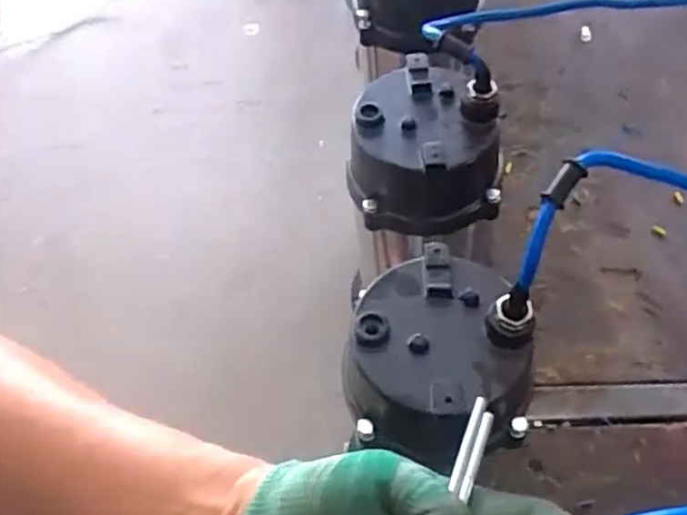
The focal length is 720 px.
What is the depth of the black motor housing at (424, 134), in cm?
55.4
